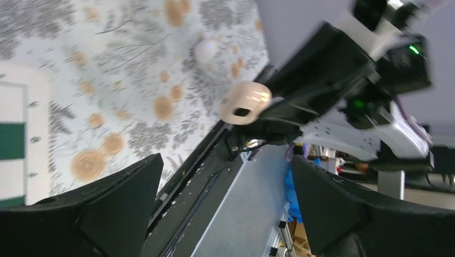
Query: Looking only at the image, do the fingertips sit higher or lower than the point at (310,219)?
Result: higher
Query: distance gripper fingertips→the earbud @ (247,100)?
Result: around 0.086 metres
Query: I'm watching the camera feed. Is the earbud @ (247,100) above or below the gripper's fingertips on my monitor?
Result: above
